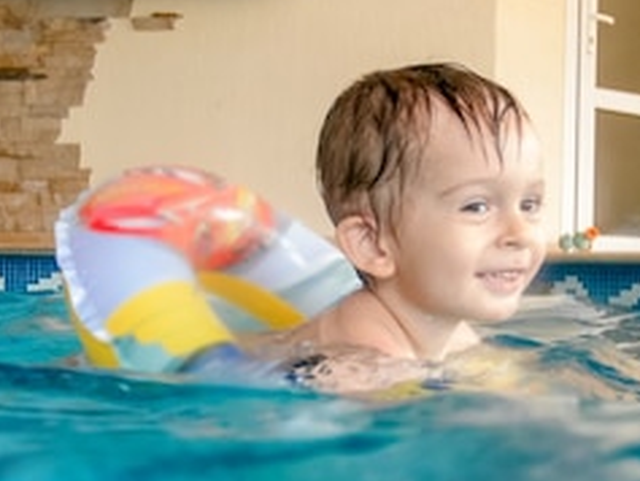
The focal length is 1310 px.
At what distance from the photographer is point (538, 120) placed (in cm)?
682

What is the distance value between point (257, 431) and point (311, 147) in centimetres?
559

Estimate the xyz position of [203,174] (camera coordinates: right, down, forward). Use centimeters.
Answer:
(-22, -12, 249)

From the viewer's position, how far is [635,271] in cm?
533

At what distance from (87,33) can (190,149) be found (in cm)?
81

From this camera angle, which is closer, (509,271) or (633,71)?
(509,271)

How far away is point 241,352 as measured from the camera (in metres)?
2.06

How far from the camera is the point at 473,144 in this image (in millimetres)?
1958

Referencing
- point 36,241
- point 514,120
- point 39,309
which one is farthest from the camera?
point 36,241

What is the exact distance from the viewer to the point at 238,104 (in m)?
6.78

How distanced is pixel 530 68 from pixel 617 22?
0.99m

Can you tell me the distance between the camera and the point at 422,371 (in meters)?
1.95

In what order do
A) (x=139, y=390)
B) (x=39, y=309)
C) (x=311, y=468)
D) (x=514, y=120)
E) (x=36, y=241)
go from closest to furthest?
1. (x=311, y=468)
2. (x=139, y=390)
3. (x=514, y=120)
4. (x=39, y=309)
5. (x=36, y=241)

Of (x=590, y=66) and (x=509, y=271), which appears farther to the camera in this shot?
(x=590, y=66)

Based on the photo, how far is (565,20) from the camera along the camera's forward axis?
276 inches

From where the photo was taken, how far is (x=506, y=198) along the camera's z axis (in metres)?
1.99

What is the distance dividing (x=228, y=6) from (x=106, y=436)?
5.80 metres

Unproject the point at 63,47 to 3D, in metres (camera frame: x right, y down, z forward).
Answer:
(-1.33, -1.00, 6.91)

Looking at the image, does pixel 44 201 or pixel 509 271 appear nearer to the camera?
pixel 509 271

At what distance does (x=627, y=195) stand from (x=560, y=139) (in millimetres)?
817

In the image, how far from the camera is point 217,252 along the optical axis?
2.42 meters

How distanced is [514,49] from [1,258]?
2748mm

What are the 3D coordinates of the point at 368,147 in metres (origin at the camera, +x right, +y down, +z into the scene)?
(0.08, -0.14, 2.04)
